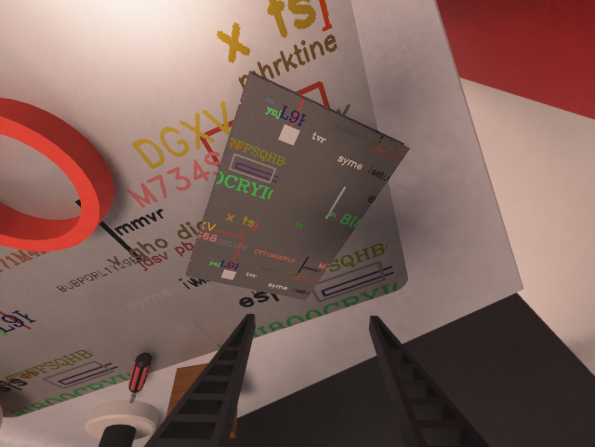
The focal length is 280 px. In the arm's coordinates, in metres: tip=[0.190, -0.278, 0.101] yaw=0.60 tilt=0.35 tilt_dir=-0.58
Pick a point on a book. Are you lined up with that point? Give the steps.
Book: at (288, 191)
Where the gripper would land: (289, 195)
Offset right in the picture ≈ -0.001 m
Offset up in the picture ≈ 0.003 m
Picture right, in the arm's axes = (cos(yaw), sin(yaw)) = (cos(0.60), sin(0.60)) = (0.825, 0.565)
Picture up, in the arm's axes = (-sin(yaw), cos(yaw)) = (-0.565, 0.825)
Move = offset right × picture right + offset up × picture up = -0.001 × (0.825, 0.565) + 0.003 × (-0.565, 0.825) = (-0.003, 0.002) m
Target = tip + move = (0.190, -0.278) + (-0.003, 0.002) = (0.187, -0.276) m
Length of the move = √((-0.003)² + 0.002²) = 0.004 m
Lined up (within 0.02 m)? 0.004 < 0.02, so yes
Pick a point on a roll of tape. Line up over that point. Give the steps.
Roll of tape: at (72, 162)
Where the gripper would land: (289, 195)
Offset right in the picture ≈ -0.127 m
Offset up in the picture ≈ 0.040 m
Picture right, in the arm's axes = (cos(yaw), sin(yaw)) = (cos(0.60), sin(0.60)) = (0.825, 0.565)
Picture up, in the arm's axes = (-sin(yaw), cos(yaw)) = (-0.565, 0.825)
Move = offset right × picture right + offset up × picture up = -0.127 × (0.825, 0.565) + 0.040 × (-0.565, 0.825) = (-0.127, -0.039) m
Target = tip + move = (0.190, -0.278) + (-0.127, -0.039) = (0.063, -0.317) m
Length of the move = √((-0.127)² + (-0.039)²) = 0.133 m
Lined up to begin with (within 0.02 m)? 0.133 ≥ 0.02, so no
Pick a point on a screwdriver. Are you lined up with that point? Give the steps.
Screwdriver: at (139, 374)
Where the gripper would land: (289, 195)
Offset right in the picture ≈ -0.177 m
Offset up in the picture ≈ -0.220 m
Picture right, in the arm's axes = (cos(yaw), sin(yaw)) = (cos(0.60), sin(0.60)) = (0.825, 0.565)
Picture up, in the arm's axes = (-sin(yaw), cos(yaw)) = (-0.565, 0.825)
Move = offset right × picture right + offset up × picture up = -0.177 × (0.825, 0.565) + (-0.220) × (-0.565, 0.825) = (-0.022, -0.282) m
Target = tip + move = (0.190, -0.278) + (-0.022, -0.282) = (0.168, -0.560) m
Length of the move = √((-0.022)² + (-0.282)²) = 0.283 m
Lined up (within 0.02 m)? 0.283 ≥ 0.02, so no
